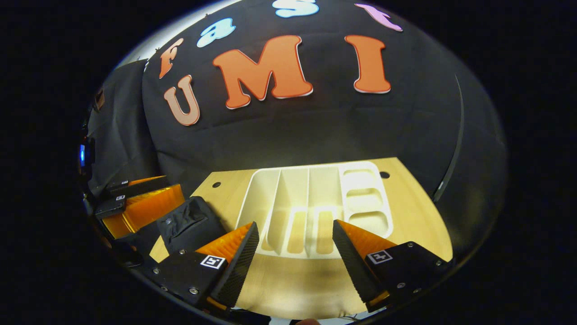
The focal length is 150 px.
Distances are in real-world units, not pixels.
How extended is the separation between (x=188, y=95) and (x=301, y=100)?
0.547 m

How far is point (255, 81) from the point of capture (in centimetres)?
43.2

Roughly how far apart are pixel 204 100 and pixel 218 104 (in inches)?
3.28

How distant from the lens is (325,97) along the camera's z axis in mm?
454

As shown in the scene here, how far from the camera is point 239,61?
1.234ft

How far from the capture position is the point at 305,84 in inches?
16.79

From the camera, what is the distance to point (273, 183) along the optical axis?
44.9 cm

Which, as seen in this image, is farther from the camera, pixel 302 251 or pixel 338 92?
pixel 338 92

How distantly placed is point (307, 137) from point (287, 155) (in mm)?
146

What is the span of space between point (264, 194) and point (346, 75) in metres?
0.551

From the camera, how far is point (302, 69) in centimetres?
38.7

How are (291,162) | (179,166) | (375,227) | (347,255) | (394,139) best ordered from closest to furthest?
1. (347,255)
2. (375,227)
3. (394,139)
4. (291,162)
5. (179,166)

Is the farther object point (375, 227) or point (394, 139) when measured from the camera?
point (394, 139)

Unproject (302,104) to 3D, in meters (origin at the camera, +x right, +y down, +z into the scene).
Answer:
(0.046, -0.263, 0.486)

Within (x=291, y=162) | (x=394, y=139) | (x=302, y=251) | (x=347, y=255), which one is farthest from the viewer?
(x=291, y=162)

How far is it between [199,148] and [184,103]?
319 mm

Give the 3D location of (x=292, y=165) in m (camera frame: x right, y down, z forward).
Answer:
(0.011, -0.010, 0.728)

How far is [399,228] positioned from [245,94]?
0.753m

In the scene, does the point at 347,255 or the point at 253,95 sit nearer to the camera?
the point at 347,255

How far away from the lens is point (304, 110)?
50.6cm

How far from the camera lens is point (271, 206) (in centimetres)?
50.3

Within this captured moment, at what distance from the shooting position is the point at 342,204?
0.928 feet

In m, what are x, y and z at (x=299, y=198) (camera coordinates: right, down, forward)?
(0.031, 0.118, 0.471)
